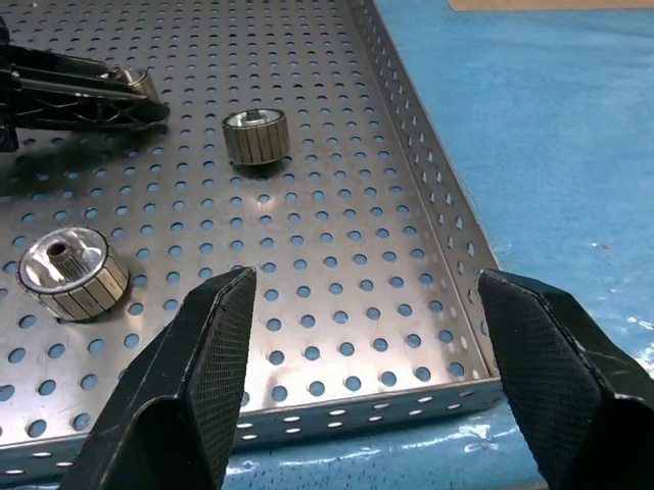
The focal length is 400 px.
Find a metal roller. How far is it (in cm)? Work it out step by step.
Position in the image: (255, 133)
Endpoints: (225, 141), (287, 132)
Size in pixels = √((287 − 225)² + (141 − 132)²) = 63 px
Physical size ≈ 3.2 cm
Depth = focal length × physical size ÷ size in pixels = 400 × 3.2 ÷ 63 = 20.3 cm
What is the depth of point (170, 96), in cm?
27.0
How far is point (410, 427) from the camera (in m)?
0.15
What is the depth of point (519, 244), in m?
0.20
